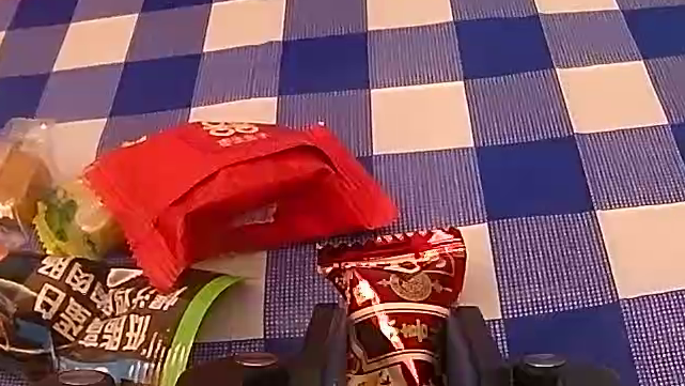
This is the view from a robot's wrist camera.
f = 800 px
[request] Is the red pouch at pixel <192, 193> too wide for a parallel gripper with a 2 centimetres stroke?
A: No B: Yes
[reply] B
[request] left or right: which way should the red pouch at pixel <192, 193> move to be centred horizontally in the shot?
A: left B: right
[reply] B
